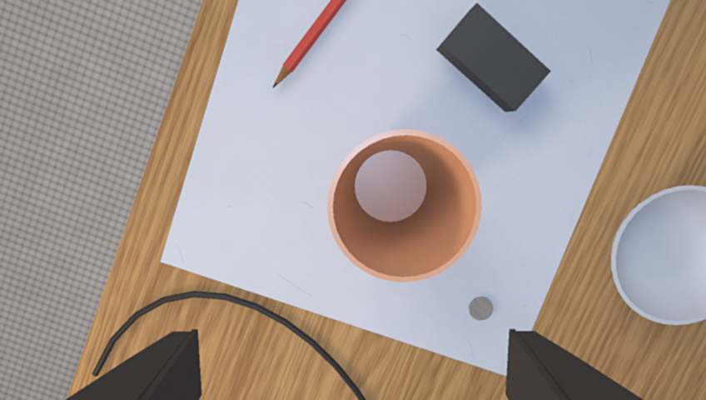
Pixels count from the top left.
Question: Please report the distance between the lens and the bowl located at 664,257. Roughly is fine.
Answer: Roughly 14 inches from the viewpoint.

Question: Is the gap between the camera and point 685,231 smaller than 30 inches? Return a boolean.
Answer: true

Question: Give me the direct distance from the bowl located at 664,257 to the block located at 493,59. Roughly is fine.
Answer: Straight line: 8 inches.

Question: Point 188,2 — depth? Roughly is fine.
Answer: Its depth is about 44 inches.

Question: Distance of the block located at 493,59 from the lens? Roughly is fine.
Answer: The depth is 13 inches.

